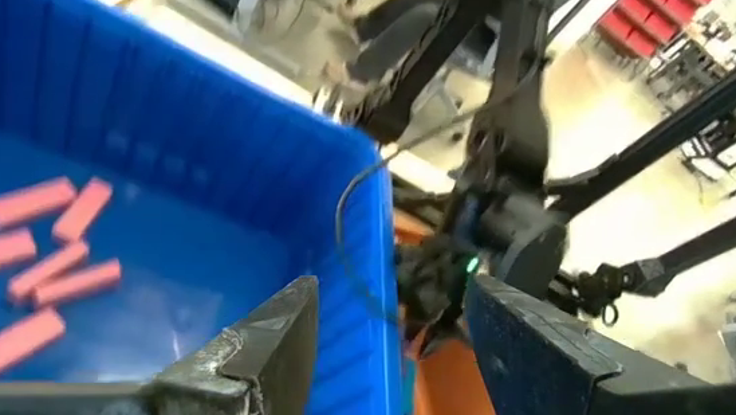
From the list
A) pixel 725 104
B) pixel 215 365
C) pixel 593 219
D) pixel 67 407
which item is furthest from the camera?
pixel 593 219

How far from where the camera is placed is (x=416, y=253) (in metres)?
0.399

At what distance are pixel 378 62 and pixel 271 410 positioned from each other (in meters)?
2.475

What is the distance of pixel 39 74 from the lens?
0.413m

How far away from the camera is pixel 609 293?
0.822m

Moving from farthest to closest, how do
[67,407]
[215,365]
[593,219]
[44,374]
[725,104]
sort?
[593,219] > [725,104] > [44,374] > [215,365] > [67,407]

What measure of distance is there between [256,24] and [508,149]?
8.084ft

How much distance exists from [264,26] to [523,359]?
277.0cm

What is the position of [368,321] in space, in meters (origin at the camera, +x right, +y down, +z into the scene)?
(0.000, 0.096, 0.362)

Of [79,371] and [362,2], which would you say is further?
[362,2]

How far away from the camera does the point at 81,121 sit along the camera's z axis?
45.2 cm

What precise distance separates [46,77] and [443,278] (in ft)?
1.397

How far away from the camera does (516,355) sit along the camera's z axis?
8.1 cm

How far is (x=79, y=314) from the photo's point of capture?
403mm

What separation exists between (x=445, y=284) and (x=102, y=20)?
1.253 feet

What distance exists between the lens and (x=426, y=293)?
0.379 m

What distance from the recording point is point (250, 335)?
2.81 inches

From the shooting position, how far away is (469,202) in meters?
0.402

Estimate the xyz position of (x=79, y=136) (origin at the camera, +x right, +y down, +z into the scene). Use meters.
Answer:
(-0.315, -0.078, 0.466)

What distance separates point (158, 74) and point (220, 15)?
2.221 meters

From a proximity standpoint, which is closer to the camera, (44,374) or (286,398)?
(286,398)

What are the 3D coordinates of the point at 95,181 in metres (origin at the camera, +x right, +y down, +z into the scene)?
(-0.305, -0.029, 0.478)

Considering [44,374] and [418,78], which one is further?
[418,78]
